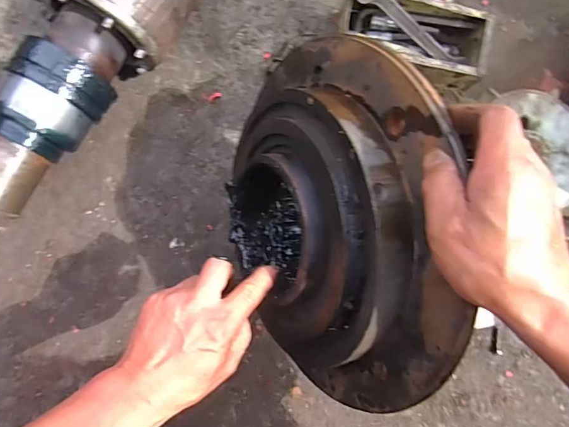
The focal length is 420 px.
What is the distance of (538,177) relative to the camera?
24.5cm

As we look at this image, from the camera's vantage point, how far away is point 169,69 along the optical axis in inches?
23.93

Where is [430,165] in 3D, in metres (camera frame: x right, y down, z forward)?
(0.095, -0.032, 0.282)

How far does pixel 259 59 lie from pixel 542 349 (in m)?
0.526

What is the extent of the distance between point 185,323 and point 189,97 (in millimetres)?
373

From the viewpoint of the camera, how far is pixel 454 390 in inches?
24.08

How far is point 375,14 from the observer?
2.026 feet

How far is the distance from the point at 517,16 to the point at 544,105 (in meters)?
0.191

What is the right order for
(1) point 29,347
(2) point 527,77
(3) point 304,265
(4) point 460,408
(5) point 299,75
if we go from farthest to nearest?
(2) point 527,77 > (4) point 460,408 > (1) point 29,347 > (5) point 299,75 > (3) point 304,265

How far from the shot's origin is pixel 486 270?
0.241 metres

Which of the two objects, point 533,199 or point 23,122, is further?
point 23,122

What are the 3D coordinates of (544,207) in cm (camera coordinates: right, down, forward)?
(14.4, -0.4, 24.3)

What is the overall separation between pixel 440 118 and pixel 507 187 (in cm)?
7.5

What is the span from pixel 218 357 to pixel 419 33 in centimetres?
52.6

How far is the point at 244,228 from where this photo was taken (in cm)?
46.0

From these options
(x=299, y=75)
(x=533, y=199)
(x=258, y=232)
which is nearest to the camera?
(x=533, y=199)

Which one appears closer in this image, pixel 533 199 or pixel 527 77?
pixel 533 199

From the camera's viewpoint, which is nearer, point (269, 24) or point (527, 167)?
point (527, 167)

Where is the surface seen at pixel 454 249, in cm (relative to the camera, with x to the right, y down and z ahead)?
(9.7, 1.9, 24.9)

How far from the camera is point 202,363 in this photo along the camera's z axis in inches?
13.53

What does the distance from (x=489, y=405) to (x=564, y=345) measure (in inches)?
17.76

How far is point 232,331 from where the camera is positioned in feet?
1.160

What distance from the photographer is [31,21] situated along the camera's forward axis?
0.587 metres
